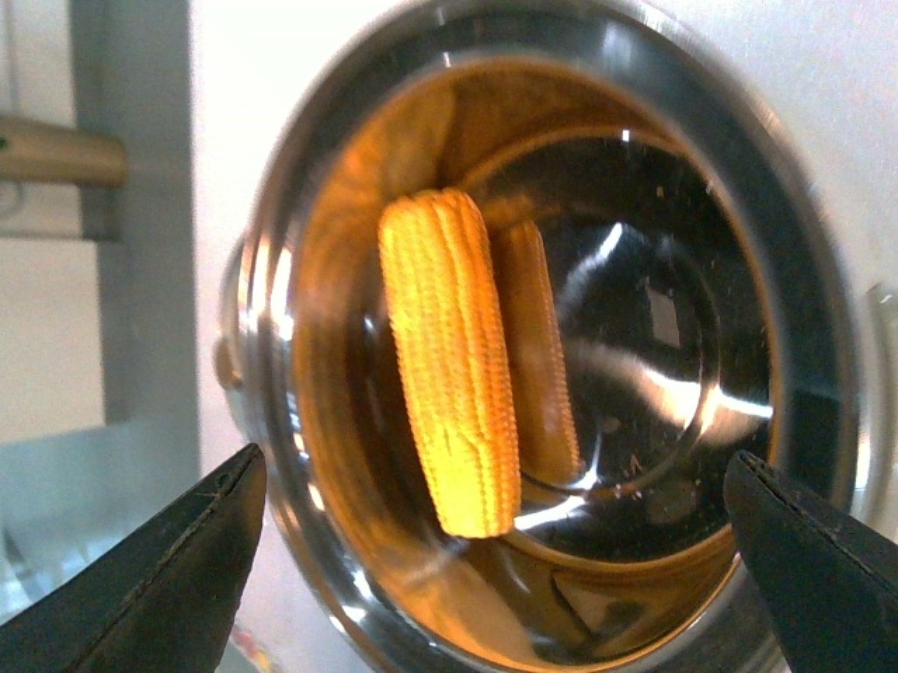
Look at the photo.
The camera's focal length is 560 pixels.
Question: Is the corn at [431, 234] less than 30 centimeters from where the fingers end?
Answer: Yep

